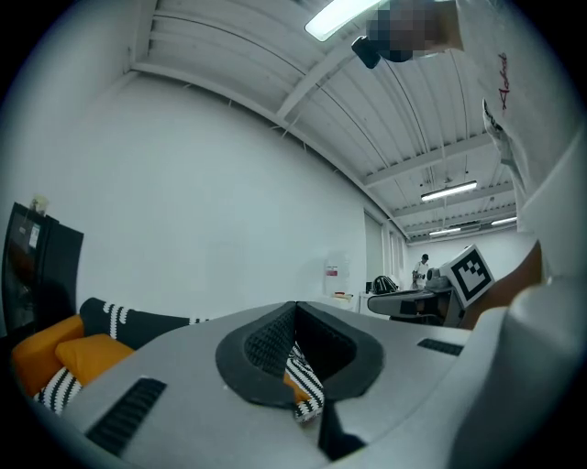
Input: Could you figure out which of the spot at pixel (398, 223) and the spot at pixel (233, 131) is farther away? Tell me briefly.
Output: The spot at pixel (398, 223) is the farther one.
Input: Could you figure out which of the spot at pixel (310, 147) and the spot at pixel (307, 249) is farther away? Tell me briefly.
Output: The spot at pixel (310, 147) is the farther one.
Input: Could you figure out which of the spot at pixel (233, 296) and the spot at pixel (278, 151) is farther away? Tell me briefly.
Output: The spot at pixel (278, 151) is the farther one.
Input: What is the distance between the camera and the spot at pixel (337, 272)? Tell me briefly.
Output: That's 1.38 m.
